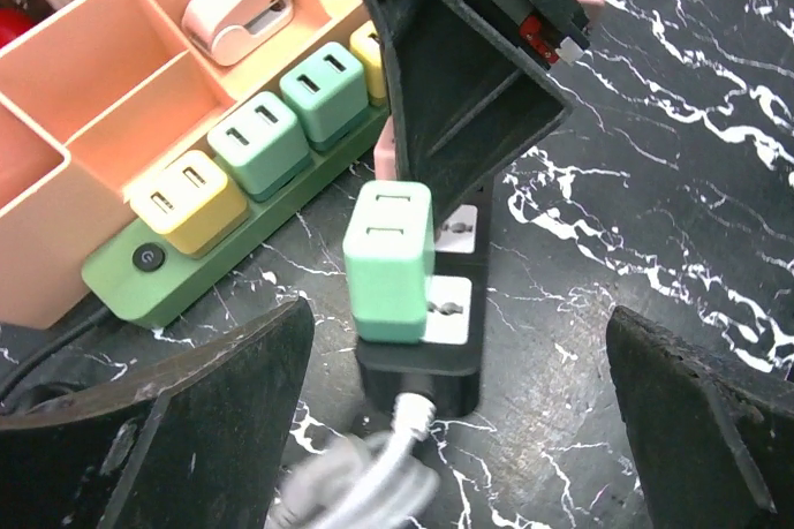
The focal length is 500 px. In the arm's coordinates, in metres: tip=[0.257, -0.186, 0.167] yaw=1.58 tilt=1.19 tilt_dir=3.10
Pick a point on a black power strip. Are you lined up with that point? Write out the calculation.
Black power strip: at (428, 368)
Going straight down, the gripper lands at: (443, 335)
Offset right in the image ≈ -0.006 m
Offset up in the image ≈ -0.012 m
Image right, in the arm's axes = (cos(yaw), sin(yaw)) = (cos(1.58), sin(1.58)) = (-0.009, 1.000)
Image up, in the arm's axes = (-sin(yaw), cos(yaw)) = (-1.000, -0.009)
Move = offset right × image right + offset up × image up = -0.006 × (-0.009, 1.000) + (-0.012) × (-1.000, -0.009) = (0.012, -0.006) m
Goal = tip + move = (0.257, -0.186) + (0.012, -0.006) = (0.269, -0.192) m
Length of the move = √(0.012² + (-0.006)²) = 0.013 m
Lined up (within 0.02 m)? 0.013 < 0.02, so yes
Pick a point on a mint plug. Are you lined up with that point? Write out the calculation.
Mint plug: at (387, 258)
Going straight down, the gripper lands at: (443, 335)
Offset right in the image ≈ -0.021 m
Offset up in the image ≈ 0.018 m
Image right, in the arm's axes = (cos(yaw), sin(yaw)) = (cos(1.58), sin(1.58)) = (-0.009, 1.000)
Image up, in the arm's axes = (-sin(yaw), cos(yaw)) = (-1.000, -0.009)
Move = offset right × image right + offset up × image up = -0.021 × (-0.009, 1.000) + 0.018 × (-1.000, -0.009) = (-0.018, -0.021) m
Goal = tip + move = (0.257, -0.186) + (-0.018, -0.021) = (0.239, -0.207) m
Length of the move = √((-0.018)² + (-0.021)²) = 0.028 m
Lined up (within 0.02 m)? 0.028 ≥ 0.02, so no
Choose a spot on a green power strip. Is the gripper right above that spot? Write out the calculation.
Green power strip: at (133, 276)
Going straight down, the gripper lands at: (443, 335)
Offset right in the image ≈ -0.156 m
Offset up in the image ≈ 0.040 m
Image right, in the arm's axes = (cos(yaw), sin(yaw)) = (cos(1.58), sin(1.58)) = (-0.009, 1.000)
Image up, in the arm's axes = (-sin(yaw), cos(yaw)) = (-1.000, -0.009)
Move = offset right × image right + offset up × image up = -0.156 × (-0.009, 1.000) + 0.040 × (-1.000, -0.009) = (-0.039, -0.156) m
Goal = tip + move = (0.257, -0.186) + (-0.039, -0.156) = (0.218, -0.342) m
Length of the move = √((-0.039)² + (-0.156)²) = 0.161 m
Lined up (within 0.02 m)? 0.161 ≥ 0.02, so no
